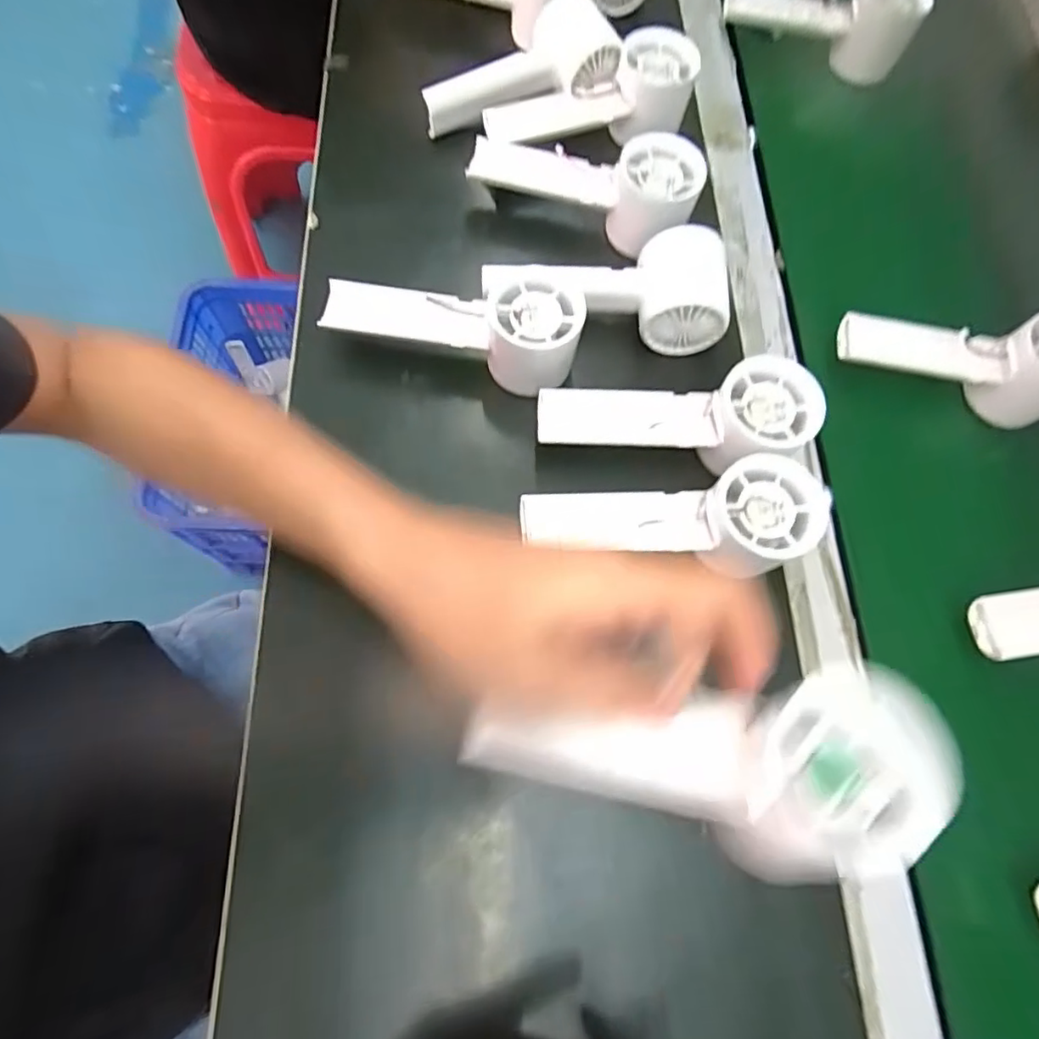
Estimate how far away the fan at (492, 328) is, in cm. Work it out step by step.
Edge pixels: (329, 281), (575, 350)
Actual size ≈ 16.2 cm
Size in the image = √((575 - 329)² + (350 - 281)²) = 255 px
Focal length ≈ 590 px
Depth = focal length × actual size / size in the image = 590 × 16.2 / 255 = 37.5 cm
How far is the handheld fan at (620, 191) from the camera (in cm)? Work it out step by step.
Edge pixels: (480, 136), (668, 229)
Actual size ≈ 14.8 cm
Size in the image = √((668 - 480)² + (229 - 136)²) = 210 px
Depth = focal length × actual size / size in the image = 590 × 14.8 / 210 = 41.6 cm
